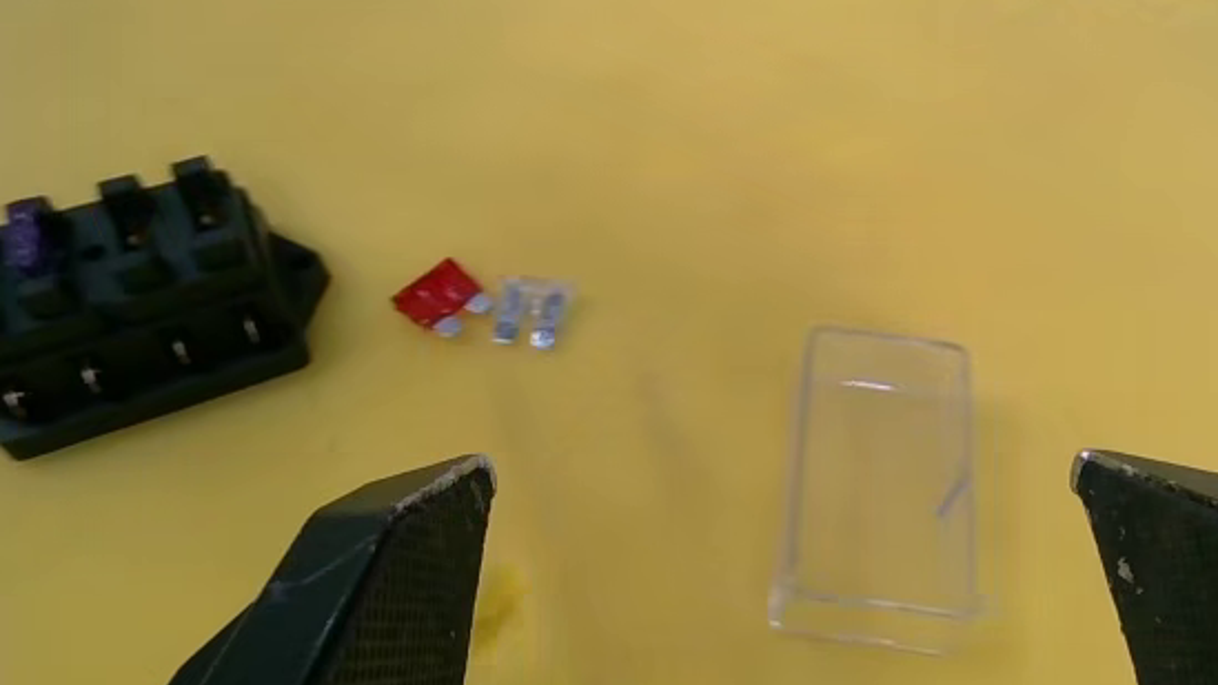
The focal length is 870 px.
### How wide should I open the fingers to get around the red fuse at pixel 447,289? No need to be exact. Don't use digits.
two centimetres

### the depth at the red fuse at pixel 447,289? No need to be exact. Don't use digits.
twenty-one centimetres

